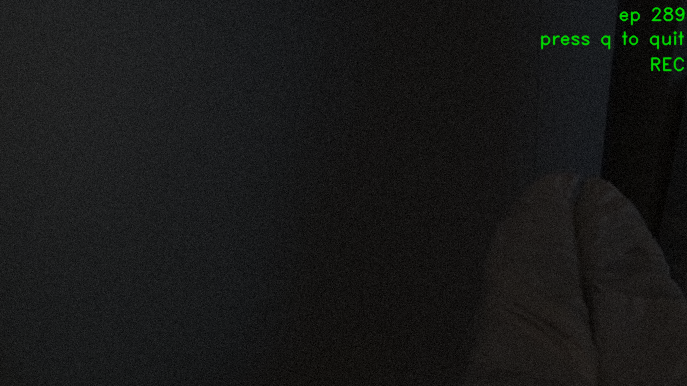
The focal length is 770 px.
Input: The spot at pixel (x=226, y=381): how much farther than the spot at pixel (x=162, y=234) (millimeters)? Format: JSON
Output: {"result_mm": 83}
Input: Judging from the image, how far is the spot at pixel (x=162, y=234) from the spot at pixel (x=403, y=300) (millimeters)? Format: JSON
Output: {"result_mm": 181}
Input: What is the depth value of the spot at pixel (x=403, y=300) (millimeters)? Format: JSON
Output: {"result_mm": 511}
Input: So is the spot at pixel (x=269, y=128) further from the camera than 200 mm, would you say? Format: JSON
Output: {"result": true}
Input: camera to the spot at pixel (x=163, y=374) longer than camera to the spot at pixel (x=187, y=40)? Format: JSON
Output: {"result": true}
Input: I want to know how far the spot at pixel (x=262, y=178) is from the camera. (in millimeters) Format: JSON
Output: {"result_mm": 398}
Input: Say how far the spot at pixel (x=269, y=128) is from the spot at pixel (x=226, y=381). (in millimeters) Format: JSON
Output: {"result_mm": 173}
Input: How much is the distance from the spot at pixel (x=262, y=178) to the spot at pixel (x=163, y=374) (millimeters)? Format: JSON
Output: {"result_mm": 137}
